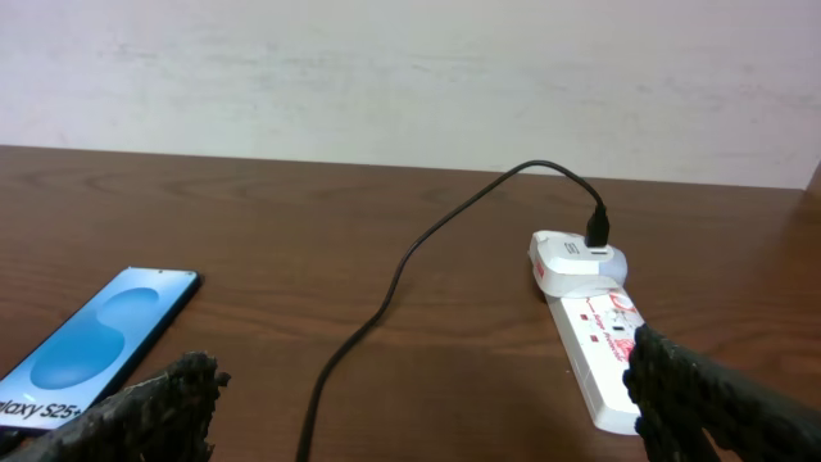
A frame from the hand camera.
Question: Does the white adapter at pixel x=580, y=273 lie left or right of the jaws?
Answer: right

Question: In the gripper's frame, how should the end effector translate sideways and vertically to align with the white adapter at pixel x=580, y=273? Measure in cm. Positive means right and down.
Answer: [13.2, 9.3]

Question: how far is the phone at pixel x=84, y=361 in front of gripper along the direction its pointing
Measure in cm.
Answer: 14.5

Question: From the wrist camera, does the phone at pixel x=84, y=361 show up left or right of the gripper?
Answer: left

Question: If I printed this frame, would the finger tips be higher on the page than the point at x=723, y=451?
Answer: yes

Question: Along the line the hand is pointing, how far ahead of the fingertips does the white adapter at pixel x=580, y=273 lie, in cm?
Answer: 20.6

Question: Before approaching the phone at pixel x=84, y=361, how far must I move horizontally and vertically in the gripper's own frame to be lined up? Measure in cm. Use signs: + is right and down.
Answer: [-22.1, 12.7]

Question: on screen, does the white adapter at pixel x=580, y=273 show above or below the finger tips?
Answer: above

